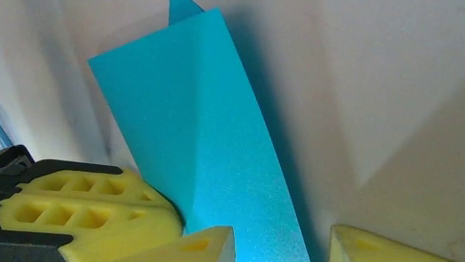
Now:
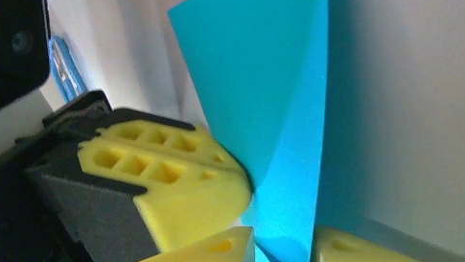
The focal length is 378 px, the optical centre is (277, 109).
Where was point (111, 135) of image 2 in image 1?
[33, 189]
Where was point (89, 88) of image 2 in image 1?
[14, 143]
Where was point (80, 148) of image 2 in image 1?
out of view
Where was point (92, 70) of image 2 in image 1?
[16, 124]
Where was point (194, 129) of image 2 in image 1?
[121, 171]
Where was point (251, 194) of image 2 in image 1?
[182, 227]
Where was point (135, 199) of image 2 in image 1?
[61, 249]
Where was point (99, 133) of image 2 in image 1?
[20, 189]
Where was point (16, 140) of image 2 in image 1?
out of view
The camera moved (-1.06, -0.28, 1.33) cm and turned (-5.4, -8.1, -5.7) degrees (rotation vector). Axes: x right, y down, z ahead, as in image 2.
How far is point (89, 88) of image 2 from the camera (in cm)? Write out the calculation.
Match in image 1: (14, 143)
Lens distortion: small
With the camera's turn undone = (14, 143) rotated by (5.4, 8.1, 5.7) degrees = (87, 84)
Shift in y = 84 - 88 = -4 px, too small to triangulate
Depth ~ 42.1 cm
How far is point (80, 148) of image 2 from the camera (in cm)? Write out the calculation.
Match in image 1: out of view, so can't triangulate
Depth ~ 14.4 cm
